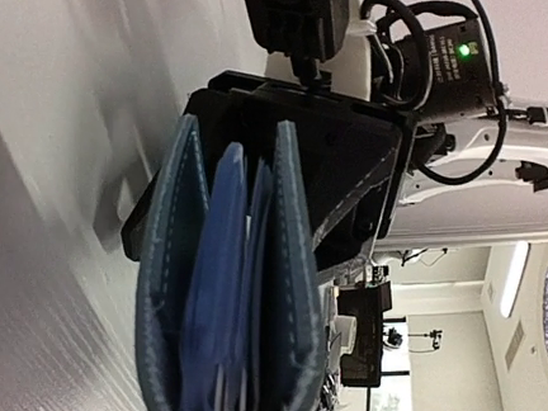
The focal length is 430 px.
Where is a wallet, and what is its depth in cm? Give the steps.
Pixel: (231, 324)
Endpoints: (136, 311), (322, 311)
Apparent size = 322 − 136 = 186 px
Physical size ≈ 2.4 cm
Depth = focal length × physical size / apparent size = 430 × 2.4 / 186 = 5.5 cm
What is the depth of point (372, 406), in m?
4.90
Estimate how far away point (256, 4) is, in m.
0.15
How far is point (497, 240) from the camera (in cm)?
82.3
